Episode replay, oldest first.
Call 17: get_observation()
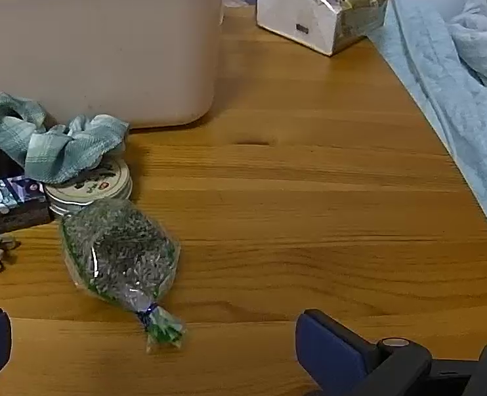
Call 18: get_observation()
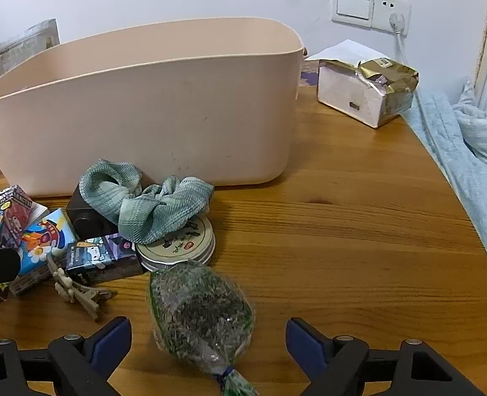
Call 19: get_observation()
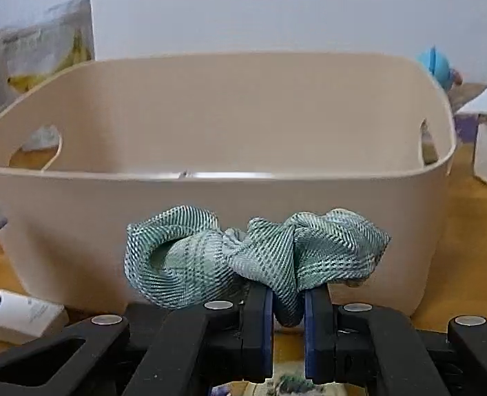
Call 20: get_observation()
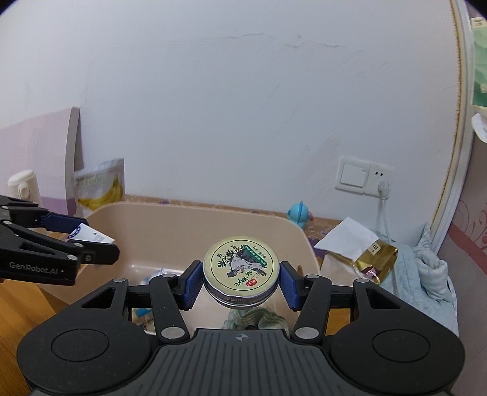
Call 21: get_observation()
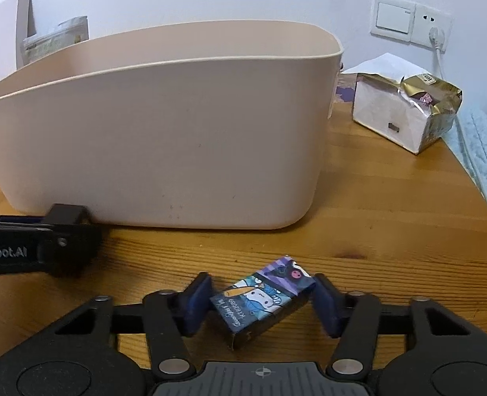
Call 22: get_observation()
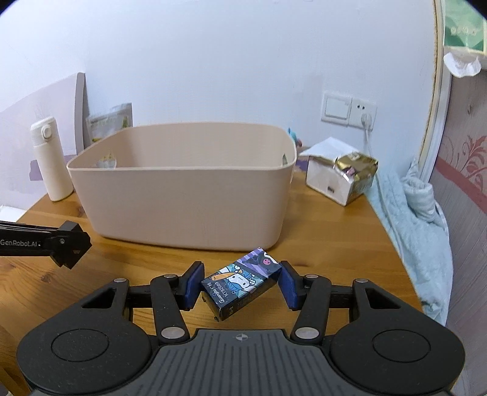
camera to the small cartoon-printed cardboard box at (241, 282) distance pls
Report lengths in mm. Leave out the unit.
124
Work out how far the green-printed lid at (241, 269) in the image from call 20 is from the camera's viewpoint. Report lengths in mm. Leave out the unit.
130
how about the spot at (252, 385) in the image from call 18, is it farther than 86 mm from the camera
yes
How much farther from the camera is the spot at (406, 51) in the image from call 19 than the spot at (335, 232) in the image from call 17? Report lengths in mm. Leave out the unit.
351
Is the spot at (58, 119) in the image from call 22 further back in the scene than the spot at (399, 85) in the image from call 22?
yes
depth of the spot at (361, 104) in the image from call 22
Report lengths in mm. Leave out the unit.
546
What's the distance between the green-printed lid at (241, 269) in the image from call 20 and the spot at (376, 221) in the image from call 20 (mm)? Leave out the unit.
607
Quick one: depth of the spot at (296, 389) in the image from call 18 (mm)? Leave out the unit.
145
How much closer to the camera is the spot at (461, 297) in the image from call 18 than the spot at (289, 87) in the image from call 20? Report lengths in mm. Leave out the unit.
286
